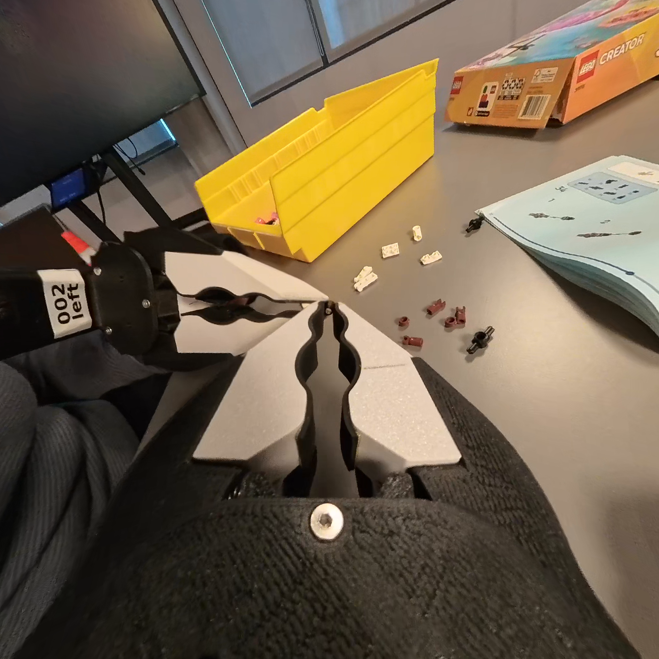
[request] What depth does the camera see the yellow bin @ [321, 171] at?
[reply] The yellow bin @ [321, 171] sits about 0.278 m away.
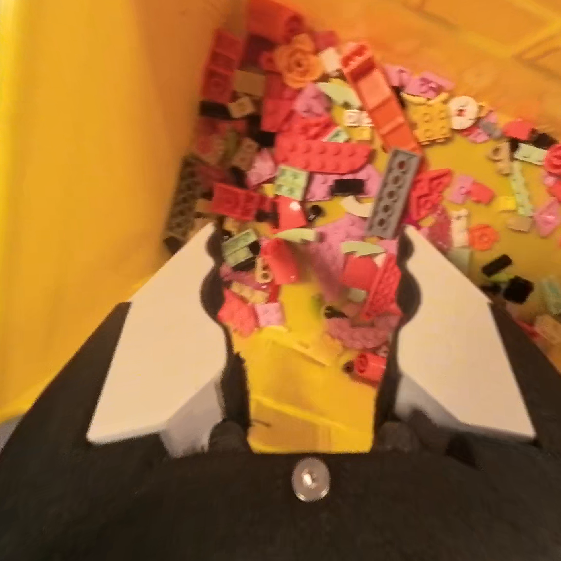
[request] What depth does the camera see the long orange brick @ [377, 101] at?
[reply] The long orange brick @ [377, 101] sits about 0.155 m away.
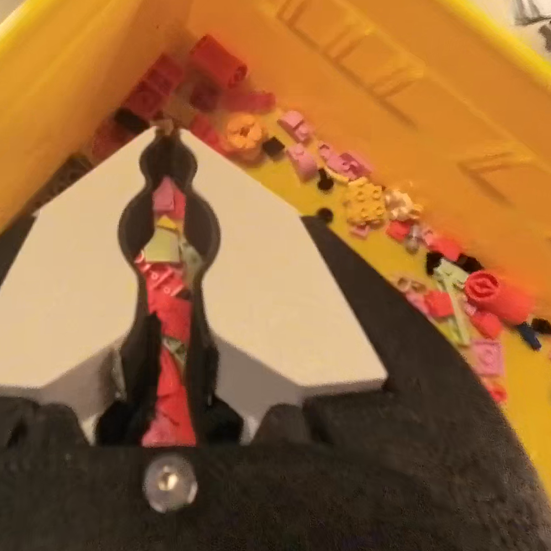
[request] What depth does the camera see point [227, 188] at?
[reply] Point [227, 188] sits about 0.104 m away.
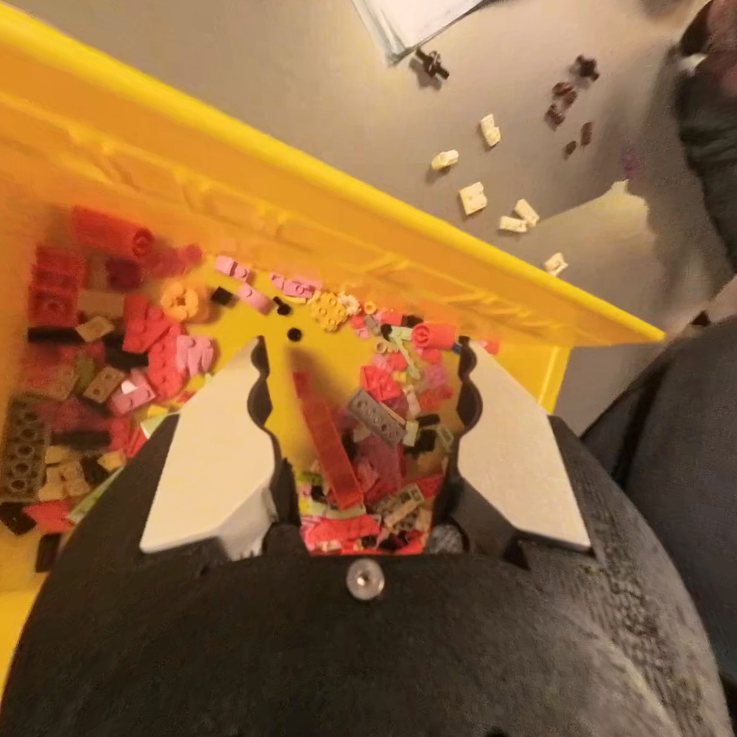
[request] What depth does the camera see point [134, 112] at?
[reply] Point [134, 112] sits about 0.067 m away.
